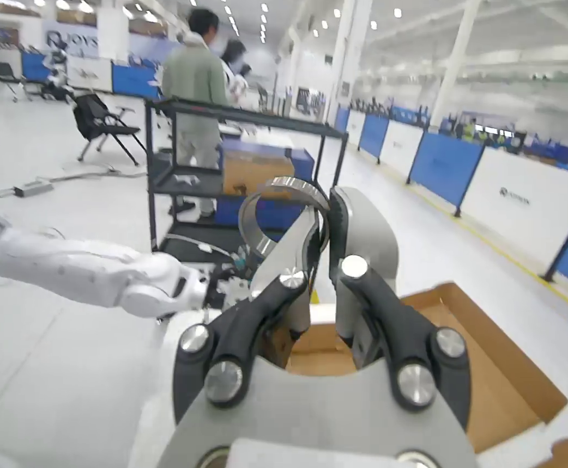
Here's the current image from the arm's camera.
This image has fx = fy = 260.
In terms of depth, which comes first from the camera: pixel (538, 186) or pixel (332, 33)?
A) pixel (538, 186) B) pixel (332, 33)
A)
In terms of depth, which comes first from the camera: pixel (290, 28) or pixel (230, 189)?
A) pixel (290, 28) B) pixel (230, 189)
B)
In terms of depth, which comes first from the camera: pixel (132, 160) or pixel (350, 223)?
A) pixel (132, 160) B) pixel (350, 223)
B)
Range to pixel (452, 425)?
A) 0.02 metres B) 0.11 metres C) 0.05 metres D) 0.01 metres
C)
